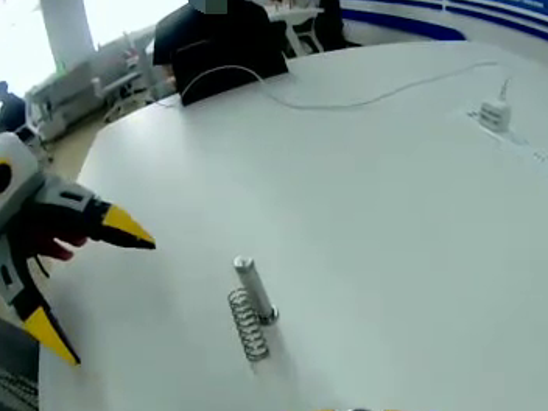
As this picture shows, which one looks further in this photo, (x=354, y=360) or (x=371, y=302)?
(x=371, y=302)

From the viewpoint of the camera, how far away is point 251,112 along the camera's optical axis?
50.7 cm

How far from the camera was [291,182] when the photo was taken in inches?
13.10

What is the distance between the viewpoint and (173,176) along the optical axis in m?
0.402

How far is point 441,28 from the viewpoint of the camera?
2.355 m

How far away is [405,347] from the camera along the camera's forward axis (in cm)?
17.5

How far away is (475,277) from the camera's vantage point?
200 millimetres

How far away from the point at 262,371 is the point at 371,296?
90mm

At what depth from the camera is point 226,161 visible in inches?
15.73

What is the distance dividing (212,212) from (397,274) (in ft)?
0.616

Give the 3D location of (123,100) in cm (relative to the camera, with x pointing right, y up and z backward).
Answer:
(-190.6, 132.1, -362.1)

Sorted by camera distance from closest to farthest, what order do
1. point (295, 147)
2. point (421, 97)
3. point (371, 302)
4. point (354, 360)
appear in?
point (354, 360), point (371, 302), point (295, 147), point (421, 97)

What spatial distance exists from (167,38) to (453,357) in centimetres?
104.2

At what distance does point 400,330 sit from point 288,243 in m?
0.116

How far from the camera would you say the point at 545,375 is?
5.05 inches

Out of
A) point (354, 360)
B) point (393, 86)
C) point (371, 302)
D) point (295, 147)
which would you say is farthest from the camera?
point (393, 86)

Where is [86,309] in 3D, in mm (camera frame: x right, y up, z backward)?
(-184, -85, -264)

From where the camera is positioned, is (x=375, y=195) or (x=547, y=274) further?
(x=375, y=195)

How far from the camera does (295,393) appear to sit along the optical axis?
17.1 cm

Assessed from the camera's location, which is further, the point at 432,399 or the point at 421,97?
the point at 421,97

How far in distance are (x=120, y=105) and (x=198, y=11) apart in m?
3.247

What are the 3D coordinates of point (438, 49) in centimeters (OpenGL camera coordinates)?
(40.2, 44.1, -73.2)

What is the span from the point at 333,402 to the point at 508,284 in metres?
0.152
